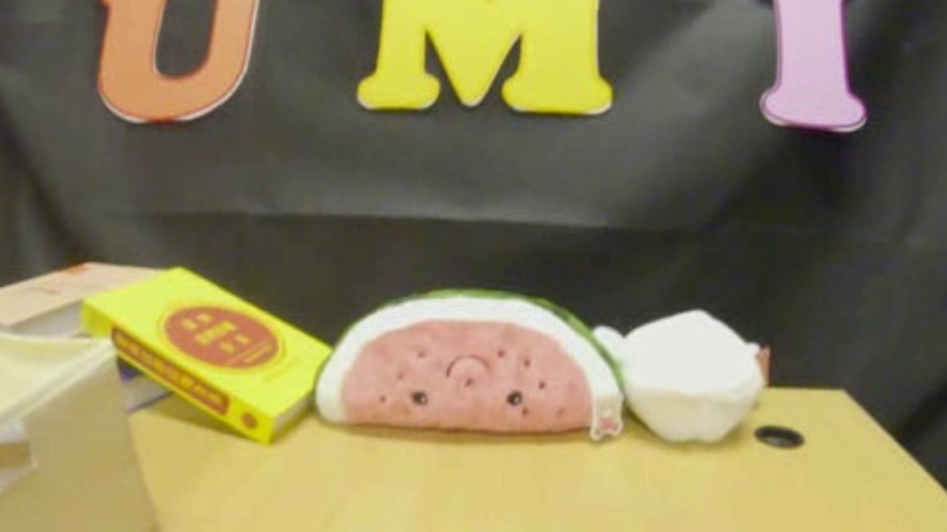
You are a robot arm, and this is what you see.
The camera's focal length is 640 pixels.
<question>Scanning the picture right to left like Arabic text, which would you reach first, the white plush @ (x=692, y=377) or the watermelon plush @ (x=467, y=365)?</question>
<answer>the white plush</answer>
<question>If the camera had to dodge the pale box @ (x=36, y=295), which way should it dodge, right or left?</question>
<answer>right</answer>
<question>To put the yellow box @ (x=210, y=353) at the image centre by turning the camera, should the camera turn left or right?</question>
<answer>left</answer>
